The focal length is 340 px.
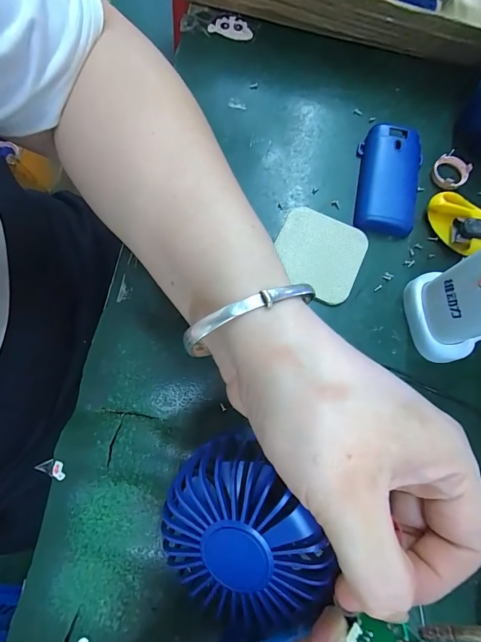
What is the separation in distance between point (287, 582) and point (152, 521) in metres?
0.096

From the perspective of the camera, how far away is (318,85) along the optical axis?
30.2 centimetres

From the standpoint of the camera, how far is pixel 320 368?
0.387 feet

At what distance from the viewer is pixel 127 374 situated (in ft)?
0.723

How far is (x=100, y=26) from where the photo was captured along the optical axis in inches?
7.75

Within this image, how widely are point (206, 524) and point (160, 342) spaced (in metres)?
0.114

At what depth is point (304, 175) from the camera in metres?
0.276

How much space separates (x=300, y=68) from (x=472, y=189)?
18.1 cm

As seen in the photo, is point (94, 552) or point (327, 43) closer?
point (94, 552)

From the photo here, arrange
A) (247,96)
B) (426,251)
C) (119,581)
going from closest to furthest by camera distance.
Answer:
1. (119,581)
2. (426,251)
3. (247,96)

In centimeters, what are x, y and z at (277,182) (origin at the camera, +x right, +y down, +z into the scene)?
(2.9, -10.9, 27.1)

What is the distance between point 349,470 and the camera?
10.7cm

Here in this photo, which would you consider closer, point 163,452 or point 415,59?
point 163,452

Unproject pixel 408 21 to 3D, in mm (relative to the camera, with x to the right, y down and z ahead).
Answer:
(133, -236, 272)

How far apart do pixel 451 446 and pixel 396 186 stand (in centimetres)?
21.2

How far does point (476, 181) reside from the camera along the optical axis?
275mm

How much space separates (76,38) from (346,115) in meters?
0.210

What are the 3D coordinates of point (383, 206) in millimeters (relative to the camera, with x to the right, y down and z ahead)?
(108, -86, 257)

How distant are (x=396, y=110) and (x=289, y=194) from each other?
13.2cm

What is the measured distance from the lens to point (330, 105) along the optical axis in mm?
297

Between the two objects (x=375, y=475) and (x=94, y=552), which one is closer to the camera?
(x=375, y=475)

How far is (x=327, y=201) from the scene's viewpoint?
0.272m

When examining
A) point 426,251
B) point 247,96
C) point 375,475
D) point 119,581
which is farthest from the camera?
point 247,96
